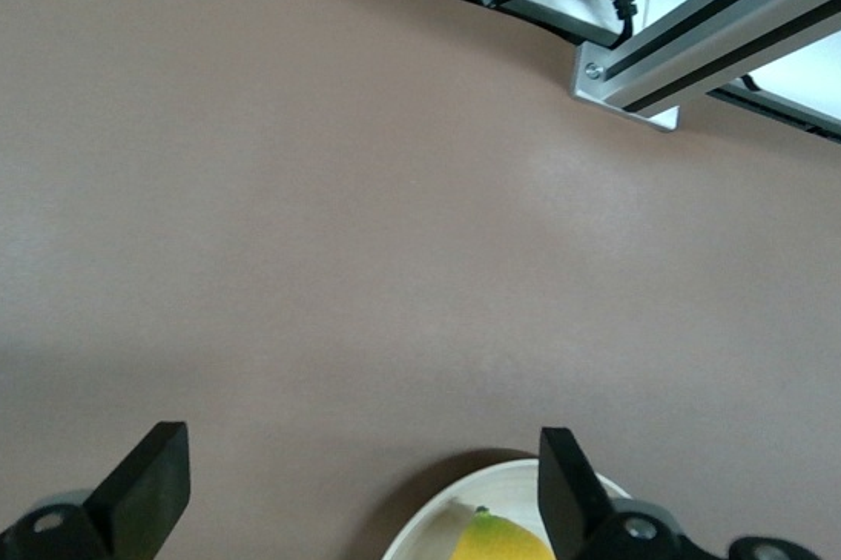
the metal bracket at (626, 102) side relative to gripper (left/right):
right
